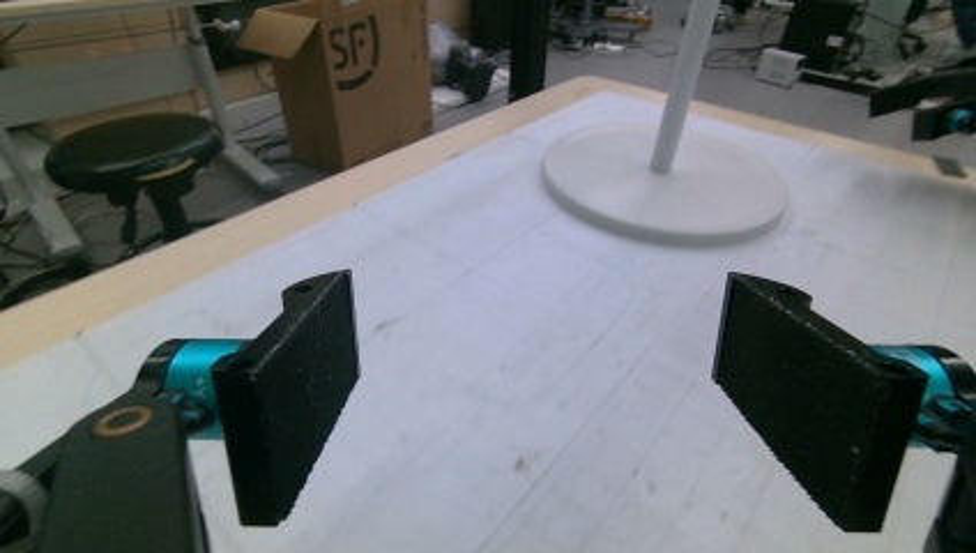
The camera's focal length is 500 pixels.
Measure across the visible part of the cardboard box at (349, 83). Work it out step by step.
Real span ≈ 55.7 cm
Edge pixels: (280, 89), (429, 78)
Apparent span = √((429 - 280)² + (89 - 78)²) = 149 px
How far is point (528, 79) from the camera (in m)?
1.42
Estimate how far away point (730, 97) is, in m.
2.58
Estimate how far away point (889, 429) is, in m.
0.06
